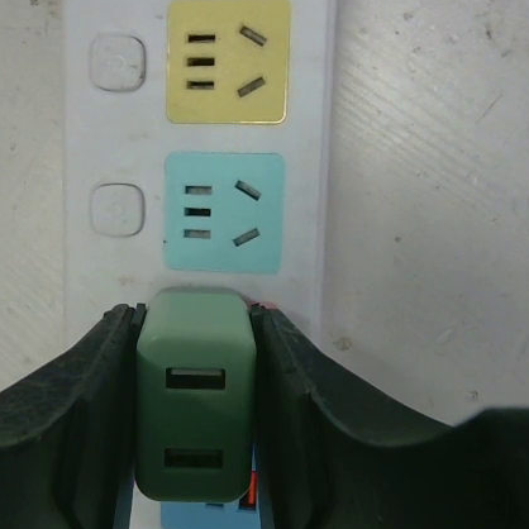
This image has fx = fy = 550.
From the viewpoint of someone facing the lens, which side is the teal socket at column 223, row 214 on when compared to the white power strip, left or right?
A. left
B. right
B.
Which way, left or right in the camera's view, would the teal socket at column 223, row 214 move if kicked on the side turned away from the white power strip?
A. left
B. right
B.
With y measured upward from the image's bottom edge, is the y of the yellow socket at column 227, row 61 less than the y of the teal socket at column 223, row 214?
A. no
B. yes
A.
